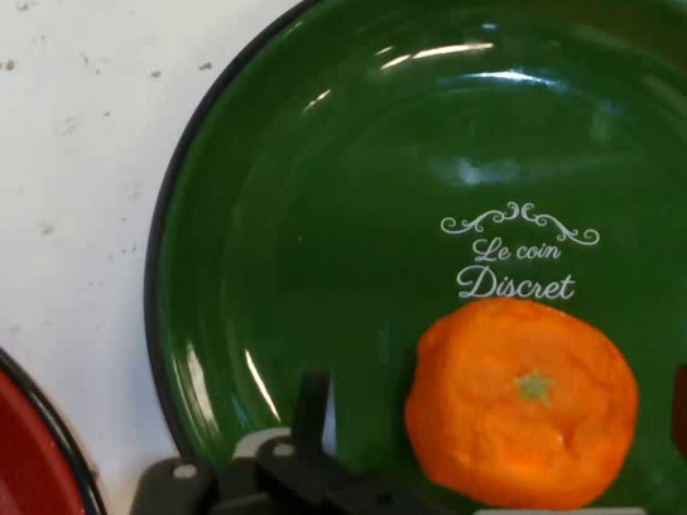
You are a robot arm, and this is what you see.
Operator: Compare the spot at pixel column 460, row 51 with the spot at pixel column 592, row 429: which one is closer to the camera? Tell me briefly.
Robot: The spot at pixel column 592, row 429 is nearer.
Operator: Give me the depth of the spot at pixel column 265, row 412. Tell me briefly.
Robot: Roughly 238 mm.
Operator: distance camera the spot at pixel column 236, row 1
Tell me briefly.
Robot: That's 288 mm.
Operator: does the spot at pixel column 681, row 360 exceed 500 mm in distance from the camera
Reply YES or NO.
Robot: NO
